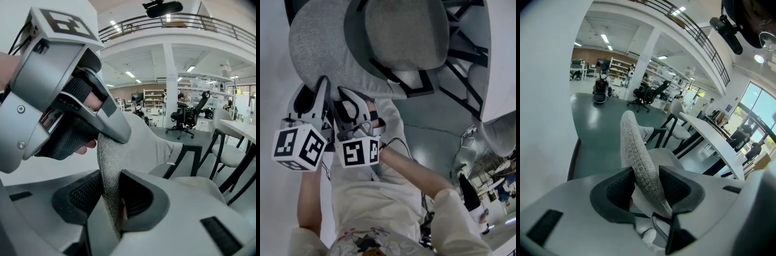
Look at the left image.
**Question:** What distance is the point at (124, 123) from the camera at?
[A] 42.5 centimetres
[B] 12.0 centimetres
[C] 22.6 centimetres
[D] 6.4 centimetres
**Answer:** [B] 12.0 centimetres

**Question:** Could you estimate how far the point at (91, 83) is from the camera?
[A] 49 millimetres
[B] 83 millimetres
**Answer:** [B] 83 millimetres

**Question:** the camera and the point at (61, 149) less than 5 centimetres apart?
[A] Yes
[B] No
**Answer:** [B] No

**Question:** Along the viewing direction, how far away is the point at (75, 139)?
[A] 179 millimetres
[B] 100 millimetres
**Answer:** [B] 100 millimetres

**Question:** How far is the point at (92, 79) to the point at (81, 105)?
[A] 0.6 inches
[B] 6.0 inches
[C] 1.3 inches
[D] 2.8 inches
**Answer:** [C] 1.3 inches

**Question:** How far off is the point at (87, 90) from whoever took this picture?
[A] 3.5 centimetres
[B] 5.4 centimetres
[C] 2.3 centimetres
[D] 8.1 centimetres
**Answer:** [D] 8.1 centimetres

